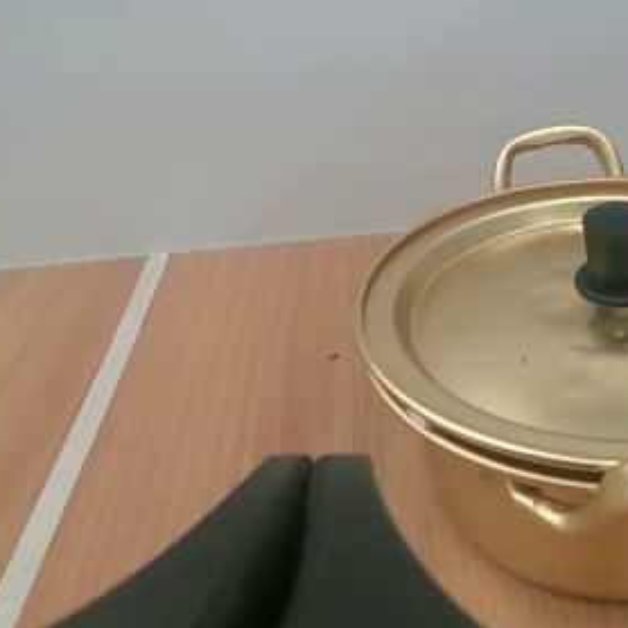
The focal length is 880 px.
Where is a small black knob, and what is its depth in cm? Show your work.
Location: (620, 274)
Edge pixels: (618, 202), (618, 306)
Span in pixels = 306 − 202 = 104 px
True span ≈ 3.3 cm
Distance = focal length × true span ÷ span in pixels = 880 × 3.3 ÷ 104 = 27.9 cm
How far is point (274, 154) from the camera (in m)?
0.477
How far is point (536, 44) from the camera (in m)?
0.446
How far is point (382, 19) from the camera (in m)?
0.437
